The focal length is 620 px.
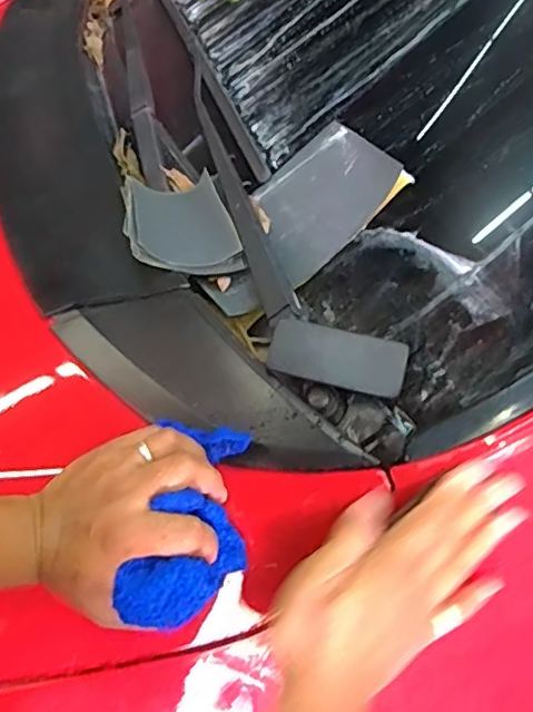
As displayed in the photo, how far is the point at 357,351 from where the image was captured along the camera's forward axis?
0.497m

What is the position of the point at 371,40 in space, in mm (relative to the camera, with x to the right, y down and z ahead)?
(125, -377, 703)

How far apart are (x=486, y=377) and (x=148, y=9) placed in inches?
34.23

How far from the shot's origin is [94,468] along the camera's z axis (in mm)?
452

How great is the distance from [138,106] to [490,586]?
672mm

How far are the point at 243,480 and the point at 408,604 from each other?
14.2 cm

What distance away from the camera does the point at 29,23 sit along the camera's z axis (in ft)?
3.225

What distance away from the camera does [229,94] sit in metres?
0.778

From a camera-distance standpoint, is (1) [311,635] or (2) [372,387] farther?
(2) [372,387]

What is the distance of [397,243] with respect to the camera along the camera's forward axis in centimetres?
57.0

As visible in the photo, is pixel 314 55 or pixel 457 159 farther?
pixel 314 55

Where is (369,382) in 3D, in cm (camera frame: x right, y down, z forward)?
(8.3, 2.0, 49.9)

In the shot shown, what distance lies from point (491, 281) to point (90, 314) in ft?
1.188

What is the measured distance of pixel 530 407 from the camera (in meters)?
0.439

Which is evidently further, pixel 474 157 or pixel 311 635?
pixel 474 157

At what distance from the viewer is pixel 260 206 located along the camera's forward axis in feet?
2.162

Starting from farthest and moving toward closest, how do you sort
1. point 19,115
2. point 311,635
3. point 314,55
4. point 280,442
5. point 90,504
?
point 19,115 > point 314,55 > point 280,442 > point 90,504 > point 311,635

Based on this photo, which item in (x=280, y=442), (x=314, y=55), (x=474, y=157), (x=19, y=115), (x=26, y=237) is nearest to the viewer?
(x=280, y=442)

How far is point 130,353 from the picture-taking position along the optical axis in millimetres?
565

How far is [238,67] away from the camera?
2.628 ft

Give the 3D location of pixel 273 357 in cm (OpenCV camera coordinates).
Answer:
(0.6, -0.1, 50.9)

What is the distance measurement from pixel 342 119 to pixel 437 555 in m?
0.461

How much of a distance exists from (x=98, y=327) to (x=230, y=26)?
545 mm
